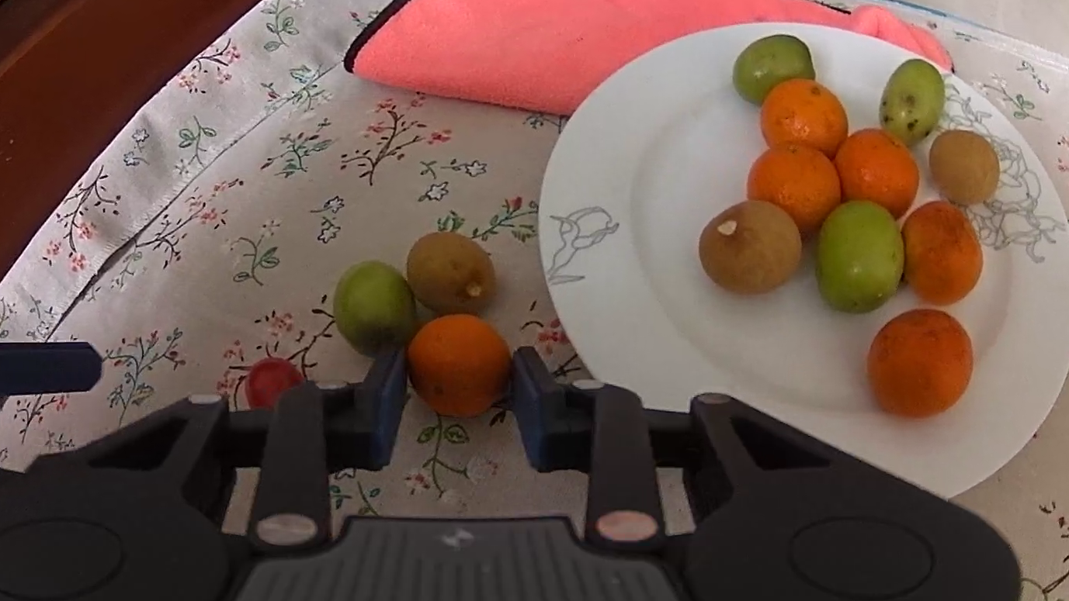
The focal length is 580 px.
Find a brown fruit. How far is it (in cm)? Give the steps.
Pixel: (451, 273)
Endpoints: (405, 274), (495, 272)
Apparent size = sqrt((495 - 405)**2 + (274 - 272)**2) = 90 px
Real size ~ 2.9 cm
Distance = focal length * real size / apparent size = 580 * 2.9 / 90 = 18.7 cm
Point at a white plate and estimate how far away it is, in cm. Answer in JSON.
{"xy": [619, 199], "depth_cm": 19.3}
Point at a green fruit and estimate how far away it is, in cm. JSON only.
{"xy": [375, 308], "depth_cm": 18.0}
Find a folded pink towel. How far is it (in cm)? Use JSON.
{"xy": [542, 44], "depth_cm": 24.9}
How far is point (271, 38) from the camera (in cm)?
33.5
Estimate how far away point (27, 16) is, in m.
0.24
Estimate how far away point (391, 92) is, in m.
0.30
